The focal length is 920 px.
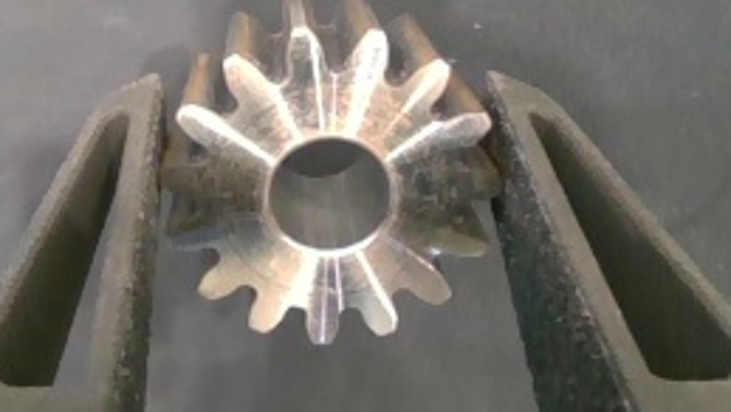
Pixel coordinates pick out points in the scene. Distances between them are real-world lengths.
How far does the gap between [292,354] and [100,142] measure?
8.5cm

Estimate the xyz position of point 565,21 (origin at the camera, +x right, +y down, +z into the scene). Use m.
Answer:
(0.033, -0.031, 0.159)

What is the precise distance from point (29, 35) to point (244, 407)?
0.082 m

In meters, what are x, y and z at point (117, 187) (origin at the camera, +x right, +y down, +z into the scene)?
(-0.028, -0.002, 0.102)

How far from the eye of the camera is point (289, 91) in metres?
0.108

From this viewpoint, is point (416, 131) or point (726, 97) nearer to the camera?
point (416, 131)

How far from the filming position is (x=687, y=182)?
17.0 centimetres

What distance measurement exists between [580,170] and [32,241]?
58 mm

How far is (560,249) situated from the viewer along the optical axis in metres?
0.094

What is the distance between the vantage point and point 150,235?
0.097m

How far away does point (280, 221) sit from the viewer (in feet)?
0.369

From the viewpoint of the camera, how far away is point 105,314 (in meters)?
0.080

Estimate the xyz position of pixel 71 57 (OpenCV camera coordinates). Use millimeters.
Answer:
(-52, -26, 155)

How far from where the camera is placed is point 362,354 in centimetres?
17.8

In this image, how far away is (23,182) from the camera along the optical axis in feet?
0.533

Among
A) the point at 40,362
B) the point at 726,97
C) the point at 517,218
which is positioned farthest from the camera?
the point at 726,97

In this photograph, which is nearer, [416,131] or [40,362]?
[40,362]

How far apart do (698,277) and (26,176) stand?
0.118 m

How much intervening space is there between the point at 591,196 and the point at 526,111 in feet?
0.045

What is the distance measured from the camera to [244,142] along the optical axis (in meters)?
0.108

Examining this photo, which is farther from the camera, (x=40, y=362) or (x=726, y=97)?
(x=726, y=97)

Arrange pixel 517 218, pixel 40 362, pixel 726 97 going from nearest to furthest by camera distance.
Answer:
pixel 40 362 → pixel 517 218 → pixel 726 97
